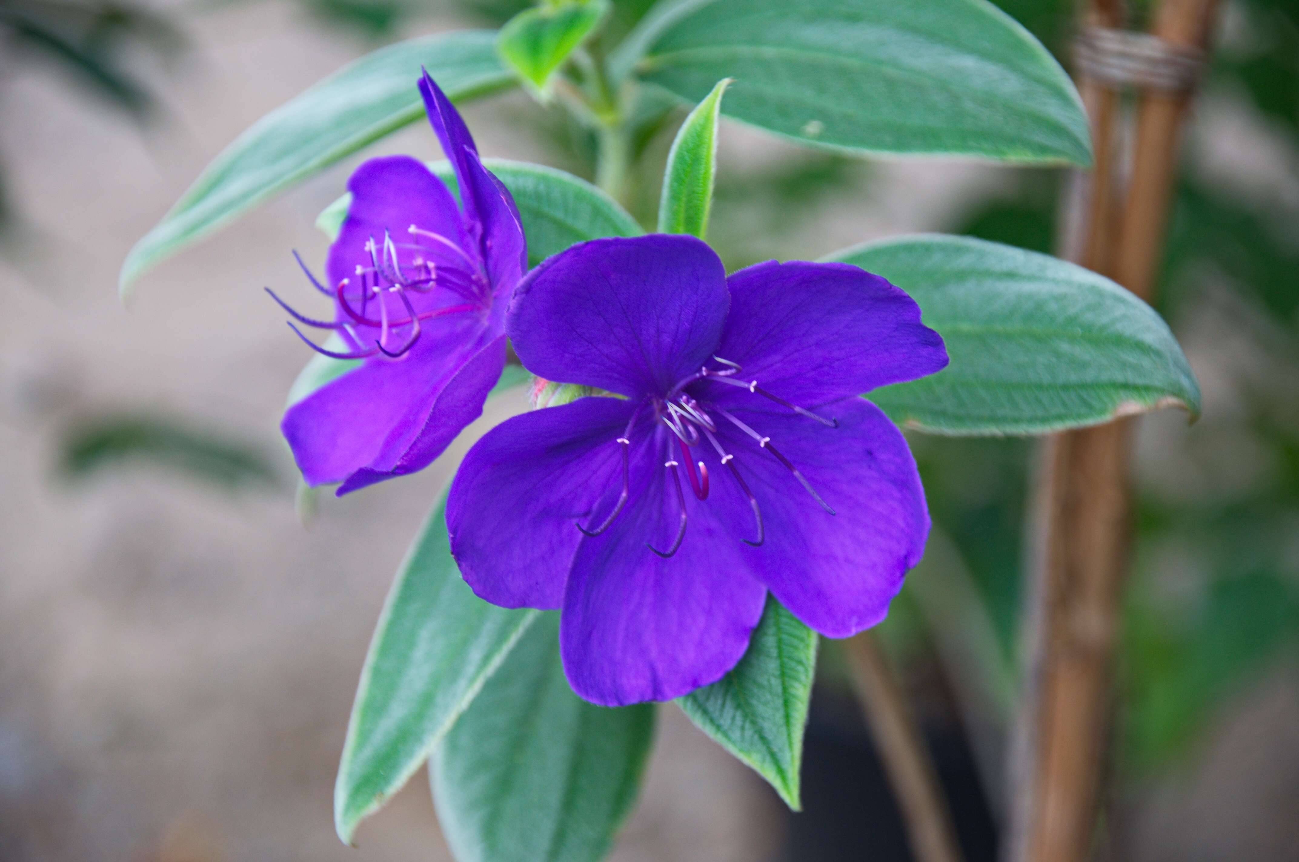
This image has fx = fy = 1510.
From the lens, the brown twine is about 0.236m away.
Of the green leaf located at (318, 135) and the purple veined petal located at (656, 596), the one in front from the camera's view is the purple veined petal.
The camera is separated from the open purple flower located at (696, 461) by 0.219m.
The brown twine located at (1137, 60) and the open purple flower located at (696, 461) sit about 0.095m from each other.
